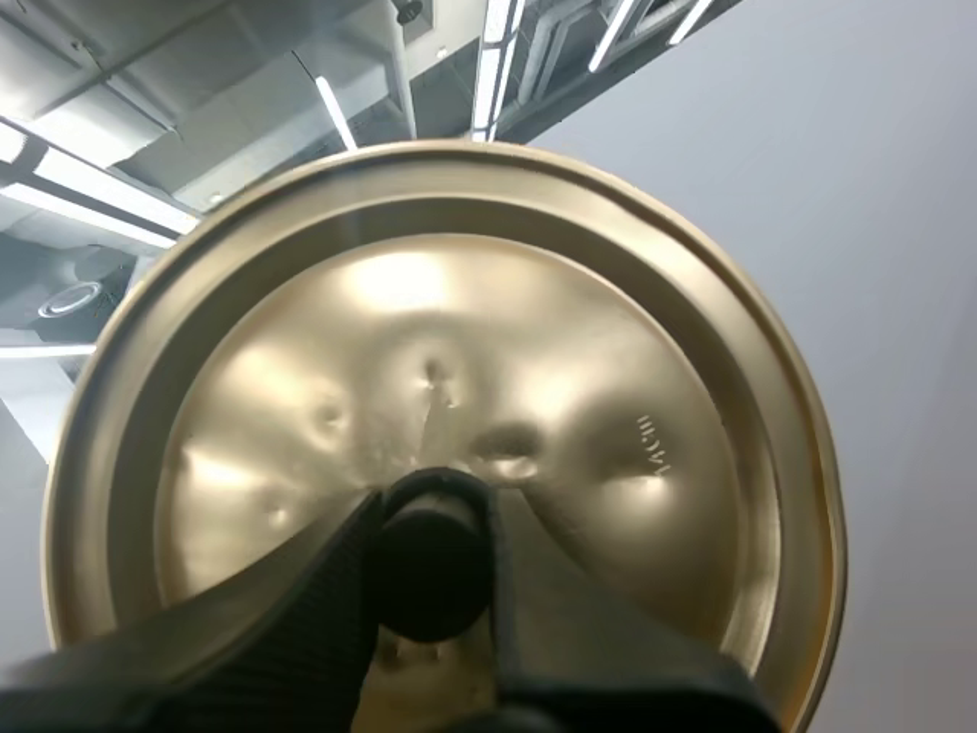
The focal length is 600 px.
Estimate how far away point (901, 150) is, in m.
0.55
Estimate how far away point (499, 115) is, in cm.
345.1
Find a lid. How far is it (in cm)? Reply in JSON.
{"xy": [490, 312], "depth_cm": 14.1}
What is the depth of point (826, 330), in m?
0.54
